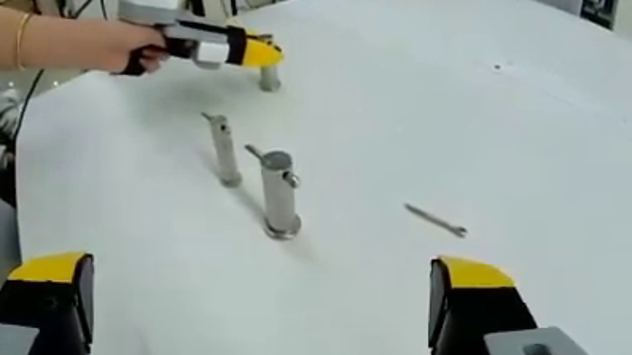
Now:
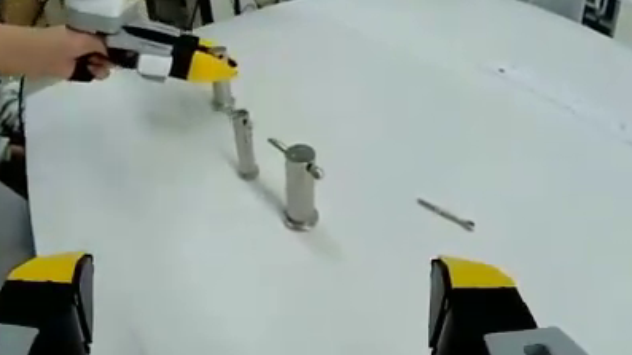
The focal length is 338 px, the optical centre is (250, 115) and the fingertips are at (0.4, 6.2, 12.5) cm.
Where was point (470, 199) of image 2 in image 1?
[463, 201]
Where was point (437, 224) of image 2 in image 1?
[426, 231]
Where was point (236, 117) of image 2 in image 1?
[214, 122]
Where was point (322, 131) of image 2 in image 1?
[308, 135]
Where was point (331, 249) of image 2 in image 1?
[316, 256]
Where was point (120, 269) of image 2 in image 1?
[119, 271]
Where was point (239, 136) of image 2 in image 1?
[218, 142]
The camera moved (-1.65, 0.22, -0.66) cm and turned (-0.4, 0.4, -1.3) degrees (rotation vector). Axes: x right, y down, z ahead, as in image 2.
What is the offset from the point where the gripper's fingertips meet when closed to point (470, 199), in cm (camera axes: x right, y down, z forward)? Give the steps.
In image 1: (463, 201)
Lens distortion: too large to triangulate
Depth by eye ≈ 22.7 cm
Right of the camera ≈ 17.9 cm
Down from the camera ≈ 6.9 cm
From the fingertips = (right, down, depth) - fingertips = (17.9, 6.9, 22.7) - (0.4, 6.2, 12.5) = (17.5, 0.7, 10.2) cm
Would closing now pinch that exact spot? no
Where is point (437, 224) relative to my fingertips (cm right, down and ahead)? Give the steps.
In image 1: (426, 231)
Lens distortion: too large to triangulate
Depth by eye ≈ 21.5 cm
Right of the camera ≈ 14.0 cm
Down from the camera ≈ 8.2 cm
From the fingertips = (right, down, depth) - fingertips = (14.0, 8.2, 21.5) - (0.4, 6.2, 12.5) = (13.6, 2.0, 9.0) cm
Would closing now pinch that exact spot? no
